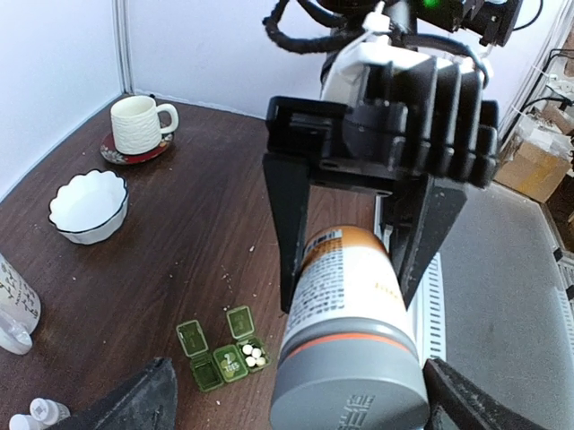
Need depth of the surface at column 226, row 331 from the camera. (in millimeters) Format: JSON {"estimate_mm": 353}
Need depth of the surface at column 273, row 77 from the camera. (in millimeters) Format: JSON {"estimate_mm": 675}
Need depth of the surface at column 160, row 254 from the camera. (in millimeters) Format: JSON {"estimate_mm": 408}
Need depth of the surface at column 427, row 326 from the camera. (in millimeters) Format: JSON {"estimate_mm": 398}
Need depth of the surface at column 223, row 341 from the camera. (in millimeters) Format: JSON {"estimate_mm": 344}
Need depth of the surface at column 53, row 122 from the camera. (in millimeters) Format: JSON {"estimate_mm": 519}
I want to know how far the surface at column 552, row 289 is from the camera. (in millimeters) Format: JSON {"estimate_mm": 484}
